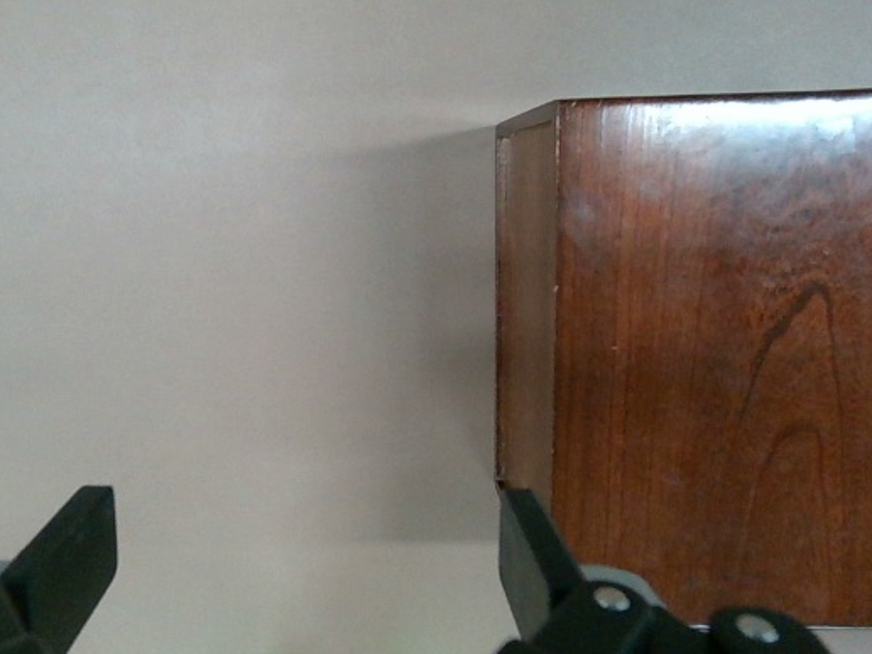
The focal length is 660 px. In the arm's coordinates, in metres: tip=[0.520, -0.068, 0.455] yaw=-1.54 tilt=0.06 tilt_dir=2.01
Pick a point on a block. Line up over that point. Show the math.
Block: pixel (690, 242)
Going straight down, the gripper lands at: (364, 286)
Offset right in the picture ≈ 0.205 m
Offset up in the picture ≈ 0.052 m
Picture right, in the arm's axes = (cos(yaw), sin(yaw)) = (cos(-1.54), sin(-1.54)) = (0.031, -1.000)
Picture up, in the arm's axes = (-sin(yaw), cos(yaw)) = (1.000, 0.031)
Move = offset right × picture right + offset up × picture up = 0.205 × (0.031, -1.000) + 0.052 × (1.000, 0.031) = (0.058, -0.203) m
Target = tip + move = (0.520, -0.068) + (0.058, -0.203) = (0.578, -0.271) m
Distance to move = √(0.058² + (-0.203)²) = 0.211 m
Lined up before the move (within 0.02 m)? 0.211 ≥ 0.02, so no
